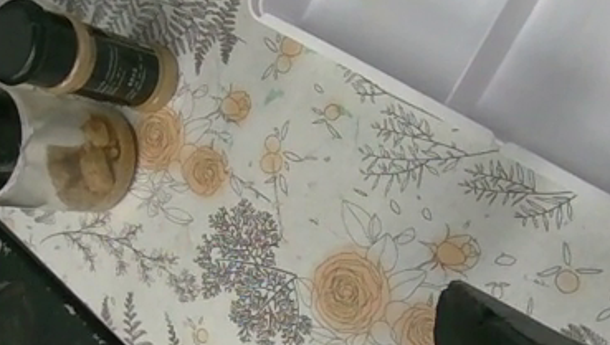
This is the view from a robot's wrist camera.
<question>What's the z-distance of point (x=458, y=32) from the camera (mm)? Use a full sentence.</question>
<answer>The camera sees point (x=458, y=32) at a depth of 328mm.</answer>
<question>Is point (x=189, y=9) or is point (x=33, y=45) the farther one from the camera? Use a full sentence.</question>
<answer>Of point (x=189, y=9) and point (x=33, y=45), the more remote from the camera is point (x=189, y=9).</answer>
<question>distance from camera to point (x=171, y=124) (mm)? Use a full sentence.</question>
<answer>Relative to the camera, point (x=171, y=124) sits at a depth of 406mm.</answer>
